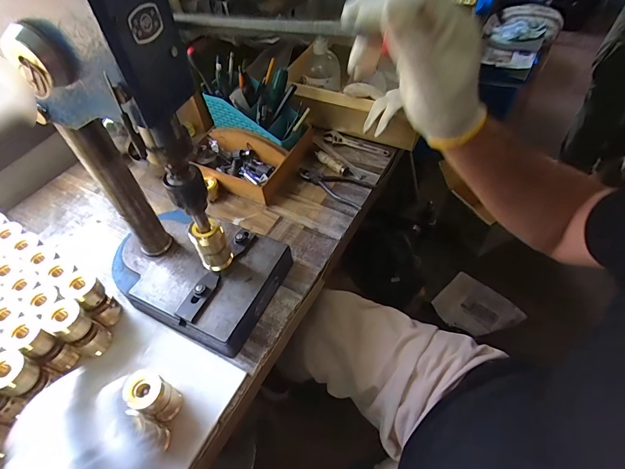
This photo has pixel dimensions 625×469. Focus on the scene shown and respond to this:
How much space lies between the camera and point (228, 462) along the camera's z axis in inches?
39.34

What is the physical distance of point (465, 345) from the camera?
60.0cm

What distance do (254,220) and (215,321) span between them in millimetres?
223

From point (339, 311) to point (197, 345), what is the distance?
0.910ft

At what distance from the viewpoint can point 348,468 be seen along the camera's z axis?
100.8cm

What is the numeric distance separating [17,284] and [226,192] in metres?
0.344

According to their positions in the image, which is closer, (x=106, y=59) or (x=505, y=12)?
(x=106, y=59)

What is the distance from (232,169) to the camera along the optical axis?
2.318 feet

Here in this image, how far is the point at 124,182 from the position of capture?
0.439 meters

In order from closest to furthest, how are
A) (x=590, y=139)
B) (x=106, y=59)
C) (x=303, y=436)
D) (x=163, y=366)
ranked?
(x=106, y=59) → (x=163, y=366) → (x=303, y=436) → (x=590, y=139)

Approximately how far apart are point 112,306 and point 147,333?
0.065 metres

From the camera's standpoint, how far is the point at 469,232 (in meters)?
1.356

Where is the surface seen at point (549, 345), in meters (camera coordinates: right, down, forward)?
(0.772, 0.361, 1.148)

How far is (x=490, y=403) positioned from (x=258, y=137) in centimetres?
55.3

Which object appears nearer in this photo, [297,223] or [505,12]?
[297,223]

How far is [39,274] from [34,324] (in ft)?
0.249

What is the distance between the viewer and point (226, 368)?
18.78 inches

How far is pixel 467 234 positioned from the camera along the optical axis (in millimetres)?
1364

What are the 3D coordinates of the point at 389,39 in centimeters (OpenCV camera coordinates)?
(5.9, -14.9, 26.9)

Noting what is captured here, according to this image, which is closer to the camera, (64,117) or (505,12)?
(64,117)

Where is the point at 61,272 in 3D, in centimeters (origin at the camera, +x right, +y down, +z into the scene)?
(-33.7, 5.2, 47.4)

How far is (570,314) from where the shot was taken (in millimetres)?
1201

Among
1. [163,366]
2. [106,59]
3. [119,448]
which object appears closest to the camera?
[106,59]
